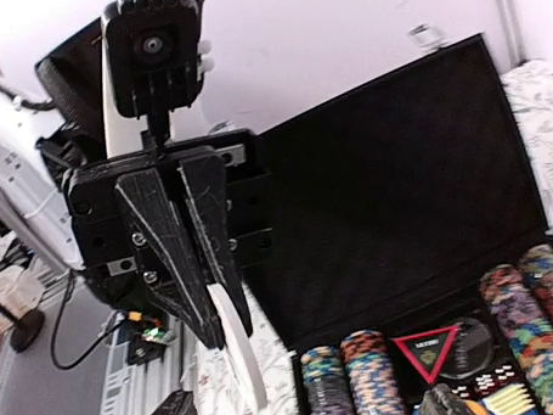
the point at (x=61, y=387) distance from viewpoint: 59.4 cm
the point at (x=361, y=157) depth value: 35.5 cm
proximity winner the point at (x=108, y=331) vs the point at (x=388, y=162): the point at (x=388, y=162)
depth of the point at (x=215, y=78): 64.7 cm
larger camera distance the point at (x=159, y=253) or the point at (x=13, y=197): the point at (x=13, y=197)
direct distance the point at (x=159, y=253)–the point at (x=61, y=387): 61.8 cm
